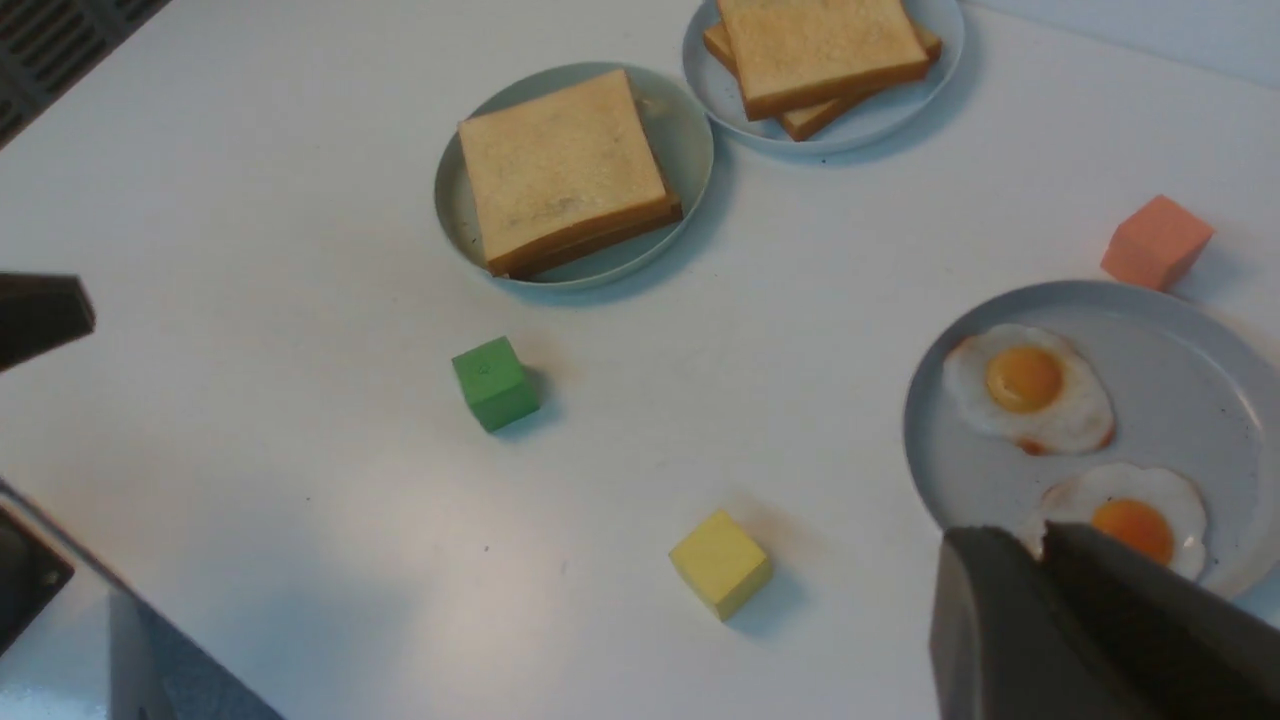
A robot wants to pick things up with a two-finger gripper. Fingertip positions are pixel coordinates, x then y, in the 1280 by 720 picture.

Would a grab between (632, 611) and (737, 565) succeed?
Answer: No

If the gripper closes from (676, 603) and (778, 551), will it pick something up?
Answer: Yes

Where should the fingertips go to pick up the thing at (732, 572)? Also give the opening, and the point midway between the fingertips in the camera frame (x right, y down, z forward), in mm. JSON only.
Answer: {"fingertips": [[682, 611], [765, 535]], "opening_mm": 57, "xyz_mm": [33, 100, 460]}

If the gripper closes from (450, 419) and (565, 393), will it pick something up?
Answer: Yes

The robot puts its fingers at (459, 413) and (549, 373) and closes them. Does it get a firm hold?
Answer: Yes

